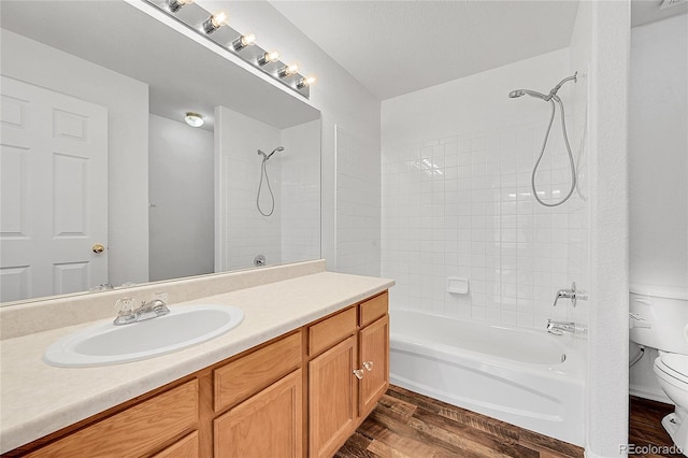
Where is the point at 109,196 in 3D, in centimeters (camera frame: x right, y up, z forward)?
(-87, 12, 104)

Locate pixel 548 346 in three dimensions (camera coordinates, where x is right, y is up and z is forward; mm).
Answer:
(1514, -871, 2098)

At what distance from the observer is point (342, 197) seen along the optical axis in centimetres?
237

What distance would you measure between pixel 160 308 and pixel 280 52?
166 cm

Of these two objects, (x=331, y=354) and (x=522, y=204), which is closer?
(x=331, y=354)

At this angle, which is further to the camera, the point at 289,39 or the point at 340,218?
the point at 340,218

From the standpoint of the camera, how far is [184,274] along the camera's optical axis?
4.16ft

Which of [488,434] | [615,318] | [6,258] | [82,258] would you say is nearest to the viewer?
[6,258]

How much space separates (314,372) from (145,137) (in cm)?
117

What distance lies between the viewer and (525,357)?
7.10ft

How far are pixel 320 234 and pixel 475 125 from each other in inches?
66.4

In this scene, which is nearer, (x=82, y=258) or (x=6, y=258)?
(x=6, y=258)

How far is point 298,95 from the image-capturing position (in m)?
1.94

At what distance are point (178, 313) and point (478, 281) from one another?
2298mm

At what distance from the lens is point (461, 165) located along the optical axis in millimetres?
2578

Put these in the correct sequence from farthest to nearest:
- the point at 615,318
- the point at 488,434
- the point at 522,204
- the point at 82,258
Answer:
the point at 522,204 > the point at 488,434 > the point at 615,318 > the point at 82,258

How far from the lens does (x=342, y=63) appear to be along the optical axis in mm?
2354

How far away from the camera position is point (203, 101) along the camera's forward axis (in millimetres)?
1375

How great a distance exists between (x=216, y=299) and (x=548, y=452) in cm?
182

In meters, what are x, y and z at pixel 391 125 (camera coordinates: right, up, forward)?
(0.50, 1.08, 2.96)

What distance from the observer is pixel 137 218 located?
44.3 inches

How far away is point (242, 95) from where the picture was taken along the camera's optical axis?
1.58 meters

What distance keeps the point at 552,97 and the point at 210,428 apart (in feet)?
8.57
